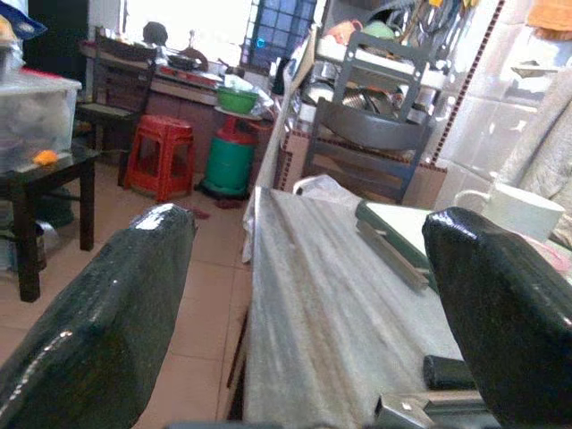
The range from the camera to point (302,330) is 27.9 cm.
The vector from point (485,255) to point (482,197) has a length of 51.6 cm.
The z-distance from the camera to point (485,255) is 7.4 cm.
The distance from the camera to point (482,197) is 52.9 cm.
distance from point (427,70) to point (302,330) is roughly 117.7 cm
